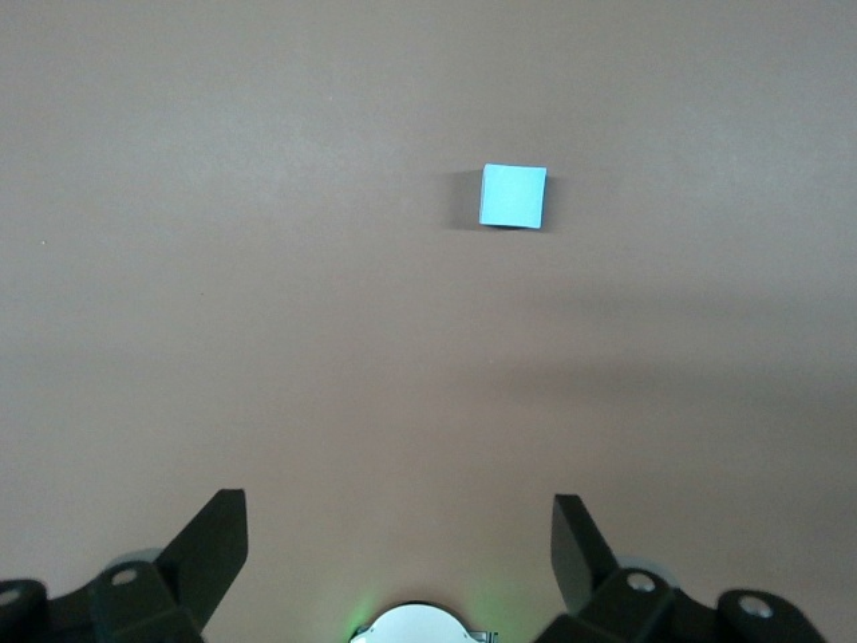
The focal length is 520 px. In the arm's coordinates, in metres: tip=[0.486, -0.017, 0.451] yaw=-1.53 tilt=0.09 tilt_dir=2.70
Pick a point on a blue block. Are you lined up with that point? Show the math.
Blue block: pixel (513, 188)
Where the gripper would land: (441, 314)
Gap right in the image ~ 0.078 m
Gap up in the image ~ 0.138 m
Image right, in the arm's axes = (cos(yaw), sin(yaw)) = (cos(-1.53), sin(-1.53)) = (0.041, -0.999)
Image up, in the arm's axes = (-sin(yaw), cos(yaw)) = (0.999, 0.041)
Move = gap right * image right + gap up * image up = 0.078 * (0.041, -0.999) + 0.138 * (0.999, 0.041) = (0.141, -0.072) m
Goal = tip + move = (0.486, -0.017) + (0.141, -0.072) = (0.627, -0.089) m
Distance to move = sqrt(0.141**2 + (-0.072)**2) = 0.158 m
Lined up (within 0.02 m)? 0.158 >= 0.02, so no
